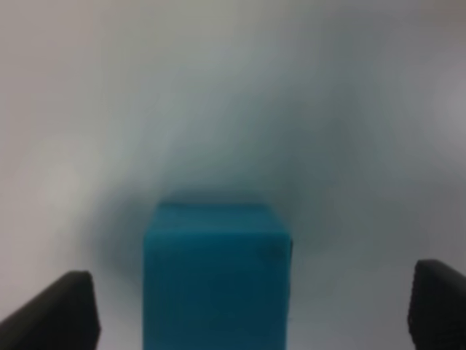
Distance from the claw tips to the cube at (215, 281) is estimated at 1 cm.
